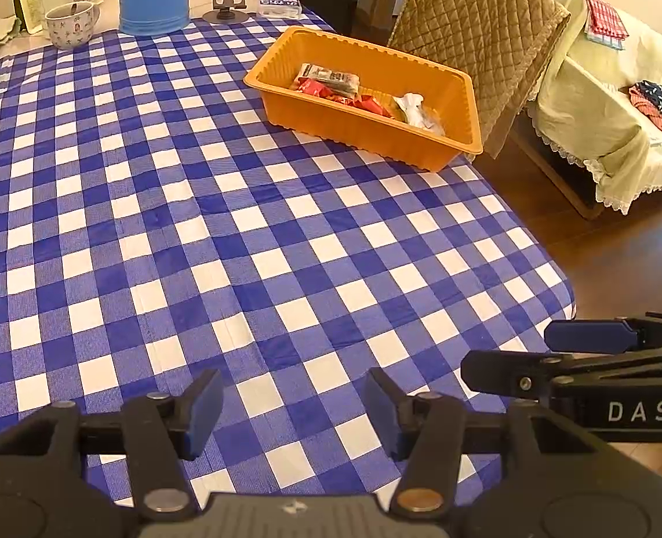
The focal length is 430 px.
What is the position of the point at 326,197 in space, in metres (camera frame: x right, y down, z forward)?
(-0.005, -0.073, 0.441)

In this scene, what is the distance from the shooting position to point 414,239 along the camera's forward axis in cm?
43.1

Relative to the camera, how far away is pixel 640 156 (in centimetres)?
145.1

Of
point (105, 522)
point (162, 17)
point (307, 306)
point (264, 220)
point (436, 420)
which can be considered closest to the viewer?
point (105, 522)

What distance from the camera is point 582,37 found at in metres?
1.605

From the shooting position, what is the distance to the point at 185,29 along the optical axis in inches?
25.69

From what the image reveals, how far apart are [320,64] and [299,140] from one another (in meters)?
0.181

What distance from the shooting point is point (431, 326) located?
37.2 cm

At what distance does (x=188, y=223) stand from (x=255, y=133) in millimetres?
165

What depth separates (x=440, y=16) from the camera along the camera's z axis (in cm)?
92.8

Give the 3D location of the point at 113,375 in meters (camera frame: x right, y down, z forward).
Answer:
(-0.160, 0.080, 0.285)

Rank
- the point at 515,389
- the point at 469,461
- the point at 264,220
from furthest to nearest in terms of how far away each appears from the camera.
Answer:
1. the point at 264,220
2. the point at 469,461
3. the point at 515,389

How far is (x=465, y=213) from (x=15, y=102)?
615 mm

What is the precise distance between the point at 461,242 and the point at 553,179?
6.093 feet

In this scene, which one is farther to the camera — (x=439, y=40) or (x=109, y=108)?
(x=439, y=40)

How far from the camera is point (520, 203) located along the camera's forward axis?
180.6 centimetres

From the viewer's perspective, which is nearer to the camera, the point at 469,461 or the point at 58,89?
the point at 469,461

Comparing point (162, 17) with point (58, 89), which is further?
point (162, 17)

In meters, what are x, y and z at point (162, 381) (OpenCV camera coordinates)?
(-0.122, 0.083, 0.292)

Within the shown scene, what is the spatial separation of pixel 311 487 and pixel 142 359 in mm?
155

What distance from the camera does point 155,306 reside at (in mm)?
328

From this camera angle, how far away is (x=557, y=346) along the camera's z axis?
22.9cm

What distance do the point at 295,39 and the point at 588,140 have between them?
66.35 inches
